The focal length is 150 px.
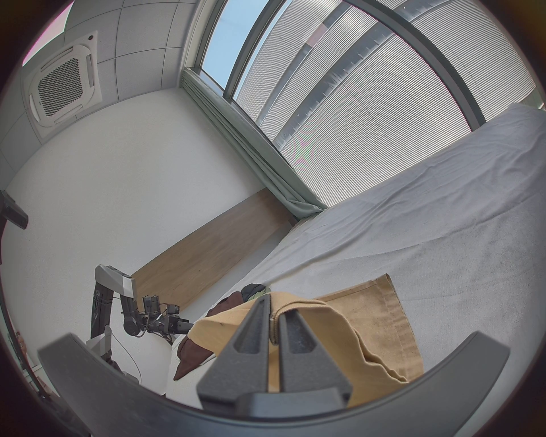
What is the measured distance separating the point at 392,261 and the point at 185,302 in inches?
42.63

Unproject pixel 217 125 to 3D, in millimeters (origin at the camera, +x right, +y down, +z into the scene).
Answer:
(-594, -1007, 1385)

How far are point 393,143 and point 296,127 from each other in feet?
2.38

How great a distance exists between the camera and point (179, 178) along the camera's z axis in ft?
3.60

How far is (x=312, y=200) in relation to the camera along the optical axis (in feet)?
4.04

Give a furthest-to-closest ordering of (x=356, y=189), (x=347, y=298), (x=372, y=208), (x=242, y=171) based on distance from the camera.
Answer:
1. (x=242, y=171)
2. (x=356, y=189)
3. (x=372, y=208)
4. (x=347, y=298)

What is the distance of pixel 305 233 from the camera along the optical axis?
0.98 m

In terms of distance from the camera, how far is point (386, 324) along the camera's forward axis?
0.17m

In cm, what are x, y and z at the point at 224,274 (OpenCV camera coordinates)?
(-33.8, 39.8, 98.9)

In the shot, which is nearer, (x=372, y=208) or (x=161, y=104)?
(x=372, y=208)

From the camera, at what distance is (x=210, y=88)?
1.24 metres

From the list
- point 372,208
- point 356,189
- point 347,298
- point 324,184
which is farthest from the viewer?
point 324,184

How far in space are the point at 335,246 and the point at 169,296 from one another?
1.01 meters

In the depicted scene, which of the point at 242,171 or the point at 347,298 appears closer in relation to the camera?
the point at 347,298

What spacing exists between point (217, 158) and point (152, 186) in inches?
25.91

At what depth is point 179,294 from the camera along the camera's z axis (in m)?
0.80

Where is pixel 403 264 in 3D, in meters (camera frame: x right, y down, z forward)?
(0.287, 0.099, 0.247)

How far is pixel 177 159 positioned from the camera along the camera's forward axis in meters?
1.14

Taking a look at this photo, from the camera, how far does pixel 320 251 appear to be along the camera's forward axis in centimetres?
60.1

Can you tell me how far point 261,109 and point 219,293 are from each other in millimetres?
1594

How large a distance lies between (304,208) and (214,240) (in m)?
0.78

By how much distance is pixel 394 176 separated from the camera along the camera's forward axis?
0.69 m

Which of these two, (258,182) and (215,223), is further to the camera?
(258,182)
